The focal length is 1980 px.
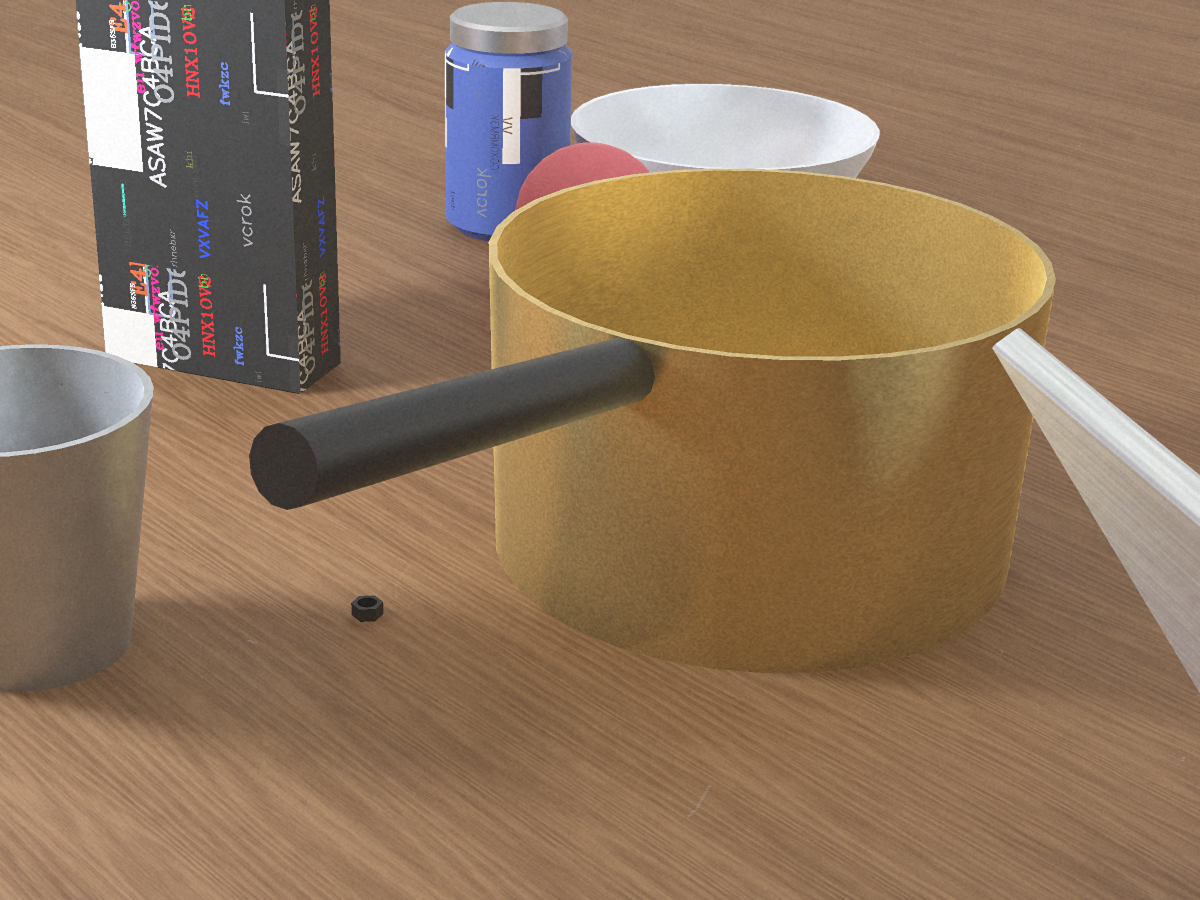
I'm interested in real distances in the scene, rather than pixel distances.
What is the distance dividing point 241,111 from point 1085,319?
423 mm

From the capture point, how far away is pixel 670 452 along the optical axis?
0.637 metres

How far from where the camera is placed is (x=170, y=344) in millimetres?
879

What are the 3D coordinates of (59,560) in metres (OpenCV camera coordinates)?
(-0.169, 0.035, 0.621)

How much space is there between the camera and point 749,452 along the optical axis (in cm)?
63.0

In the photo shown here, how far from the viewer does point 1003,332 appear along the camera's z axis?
2.107 feet

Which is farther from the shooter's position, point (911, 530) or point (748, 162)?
point (748, 162)

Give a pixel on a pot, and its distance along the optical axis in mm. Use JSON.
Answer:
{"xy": [727, 448], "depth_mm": 630}

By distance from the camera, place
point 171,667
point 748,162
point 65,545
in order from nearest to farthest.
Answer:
1. point 65,545
2. point 171,667
3. point 748,162

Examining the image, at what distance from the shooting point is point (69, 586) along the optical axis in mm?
628

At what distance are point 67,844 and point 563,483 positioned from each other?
200 millimetres

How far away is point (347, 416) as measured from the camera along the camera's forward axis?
50.4 cm

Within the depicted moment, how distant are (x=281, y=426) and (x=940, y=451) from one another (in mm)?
246

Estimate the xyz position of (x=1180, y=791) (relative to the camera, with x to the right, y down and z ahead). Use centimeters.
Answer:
(17.9, 10.5, 61.0)

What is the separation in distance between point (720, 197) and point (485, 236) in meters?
0.275

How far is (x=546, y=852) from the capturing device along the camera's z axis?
1.882 ft

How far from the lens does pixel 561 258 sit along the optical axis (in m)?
0.770

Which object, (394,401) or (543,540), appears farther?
(543,540)
